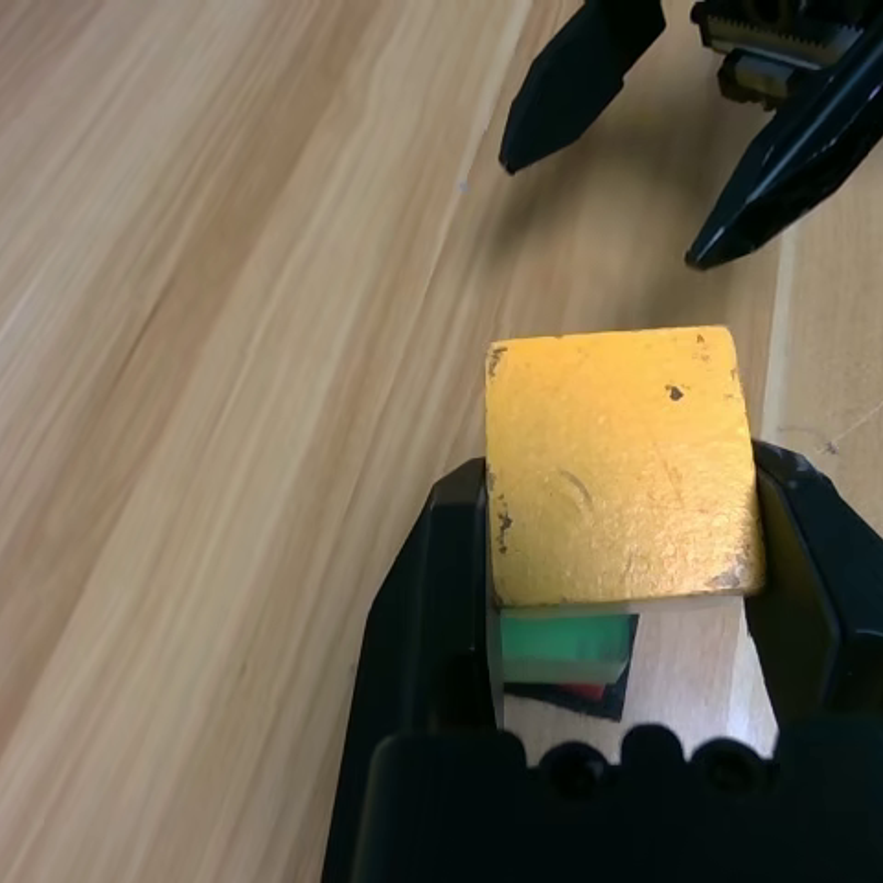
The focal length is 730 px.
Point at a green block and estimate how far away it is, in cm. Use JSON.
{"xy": [563, 641], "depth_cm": 15.5}
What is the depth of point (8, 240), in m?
0.313
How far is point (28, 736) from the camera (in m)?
0.228
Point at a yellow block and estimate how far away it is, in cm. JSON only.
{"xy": [620, 460], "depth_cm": 11.1}
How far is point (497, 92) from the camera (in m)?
0.342
